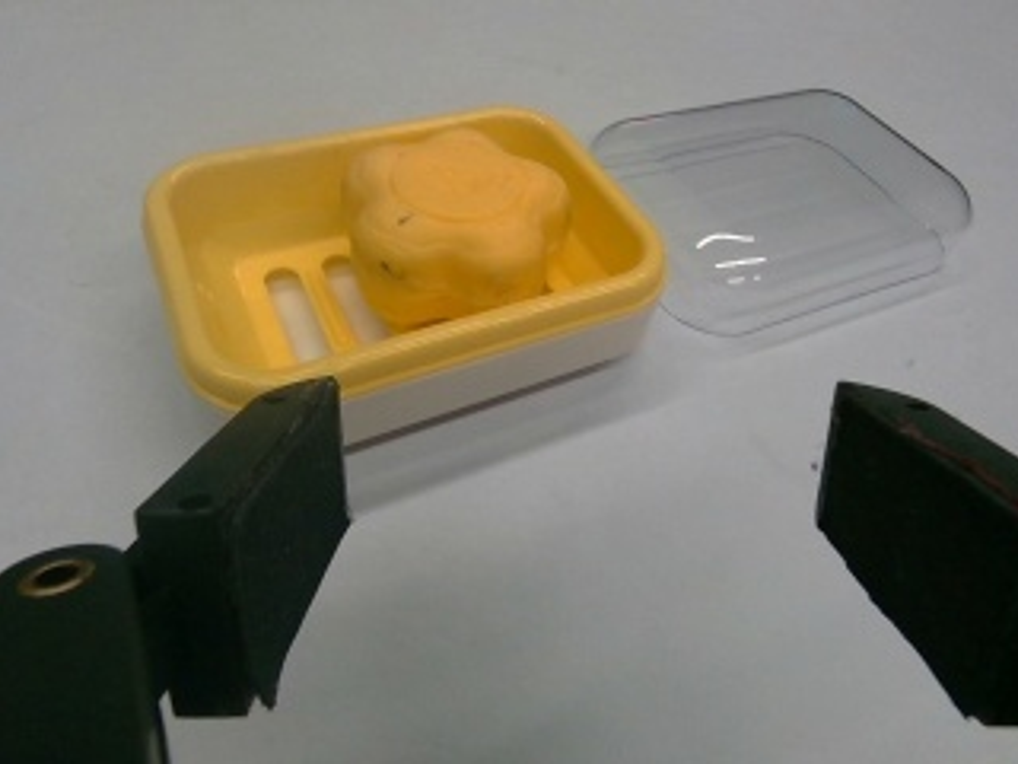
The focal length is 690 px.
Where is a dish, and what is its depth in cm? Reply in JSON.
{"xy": [230, 259], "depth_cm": 20.5}
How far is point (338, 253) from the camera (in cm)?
21.5
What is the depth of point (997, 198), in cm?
29.6
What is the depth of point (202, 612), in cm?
6.6
